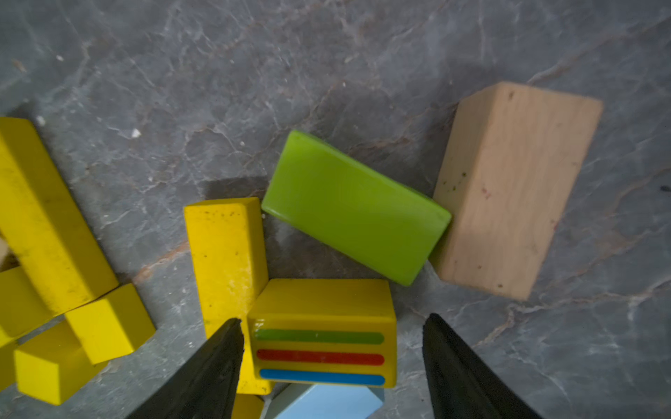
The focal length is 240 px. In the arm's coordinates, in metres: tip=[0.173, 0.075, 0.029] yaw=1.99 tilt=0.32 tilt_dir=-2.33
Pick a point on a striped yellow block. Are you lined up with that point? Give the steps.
Striped yellow block: pixel (321, 347)
Where the gripper would land: (331, 336)
Gap right in the picture: about -0.002 m
Gap up in the picture: about 0.002 m
Picture right, in the arm's axes = (cos(yaw), sin(yaw)) = (cos(1.99), sin(1.99)) = (-0.407, 0.913)
Picture up, in the arm's axes = (-sin(yaw), cos(yaw)) = (-0.913, -0.407)
Move = gap right * picture right + gap up * picture up = -0.002 * (-0.407, 0.913) + 0.002 * (-0.913, -0.407) = (-0.001, -0.003) m
Target = tip + move = (0.173, 0.075) + (-0.001, -0.003) = (0.172, 0.072) m
Length of the move = sqrt((-0.001)^2 + (-0.003)^2) = 0.003 m
Lined up (within 0.02 m)? 0.003 < 0.02, so yes
